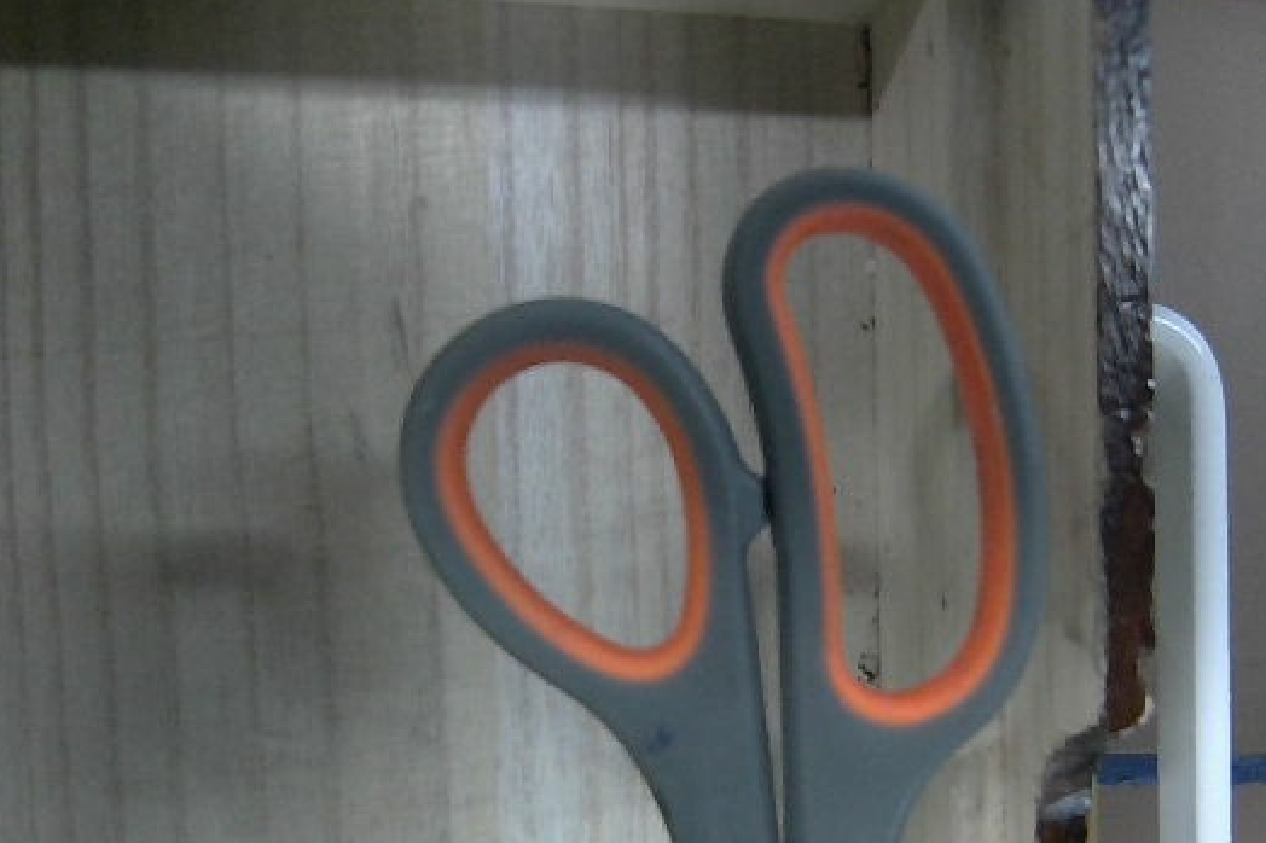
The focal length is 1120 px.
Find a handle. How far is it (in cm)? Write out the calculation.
Pixel: (861, 745)
Opposite edges: (781, 591), (1043, 562)
Apparent size = √((1043 - 781)² + (591 - 562)²) = 264 px
Actual size ≈ 3.5 cm
Depth = focal length · actual size / apparent size = 1120 · 3.5 / 264 = 14.8 cm
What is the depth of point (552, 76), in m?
0.208
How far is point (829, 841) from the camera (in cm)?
14.3
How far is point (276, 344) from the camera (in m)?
0.203
